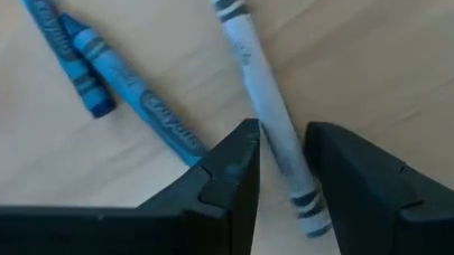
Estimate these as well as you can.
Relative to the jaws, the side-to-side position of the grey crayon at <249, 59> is 14 millimeters to the left.
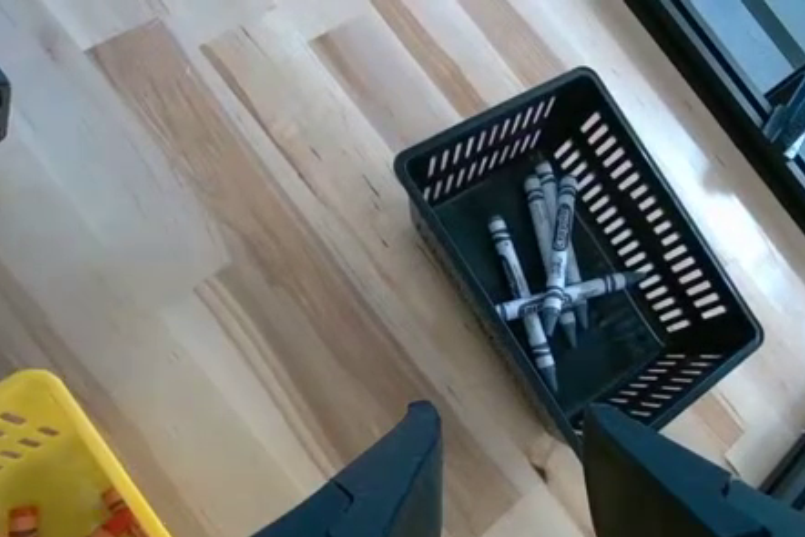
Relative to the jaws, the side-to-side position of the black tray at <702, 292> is 103 millimeters to the right.
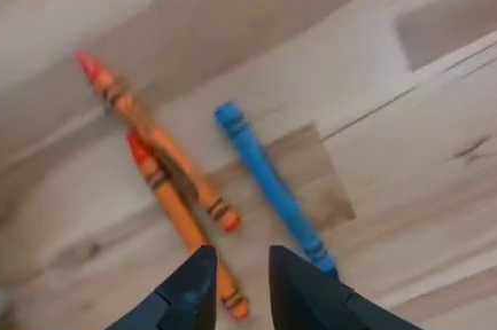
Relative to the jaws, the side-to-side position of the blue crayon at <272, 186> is 14 millimeters to the right.
